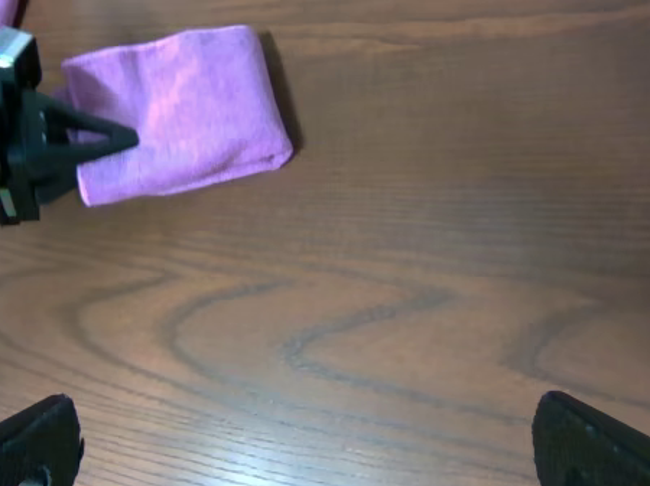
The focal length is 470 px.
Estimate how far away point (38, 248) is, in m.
0.404
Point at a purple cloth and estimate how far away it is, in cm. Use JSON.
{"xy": [179, 87], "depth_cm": 34.1}
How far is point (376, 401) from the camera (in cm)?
28.0
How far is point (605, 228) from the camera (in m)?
0.264
